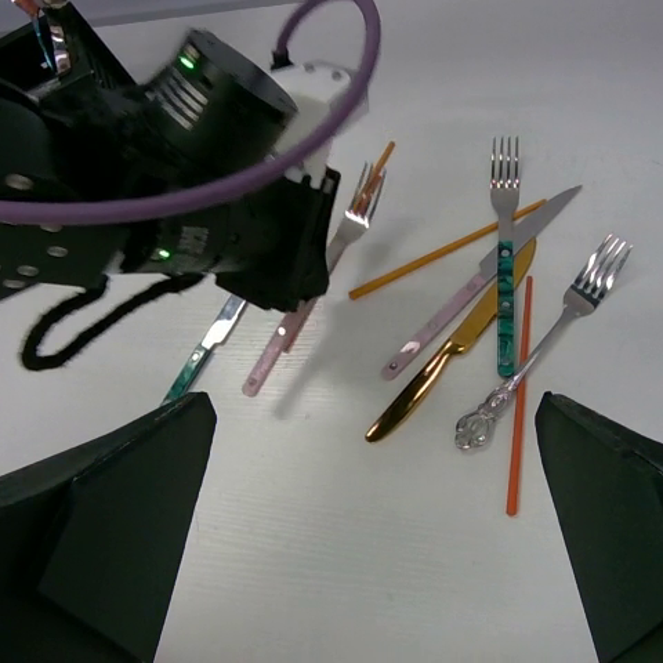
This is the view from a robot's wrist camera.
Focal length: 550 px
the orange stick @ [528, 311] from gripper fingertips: 308 mm
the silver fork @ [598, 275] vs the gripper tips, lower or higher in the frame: higher
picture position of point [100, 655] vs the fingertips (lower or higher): lower
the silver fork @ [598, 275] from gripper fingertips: 335 mm
